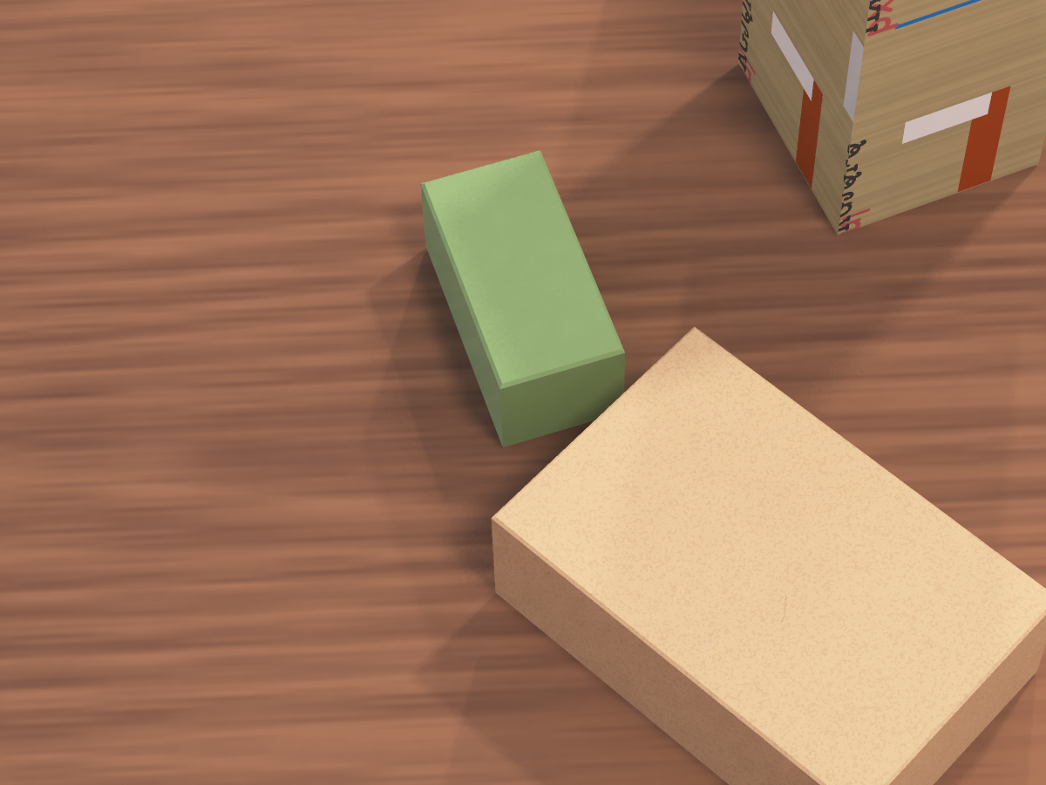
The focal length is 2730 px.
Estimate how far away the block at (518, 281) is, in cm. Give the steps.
Actual size ~ 7.9 cm
Edges: (475, 169), (573, 425)
Apparent size = sqrt((573 - 475)**2 + (425 - 169)**2) = 274 px
Distance from the camera = focal length * actual size / apparent size = 2730 * 7.9 / 274 = 78.7 cm
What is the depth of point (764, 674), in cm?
68.1
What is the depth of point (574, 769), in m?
0.715
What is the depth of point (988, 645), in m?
0.684
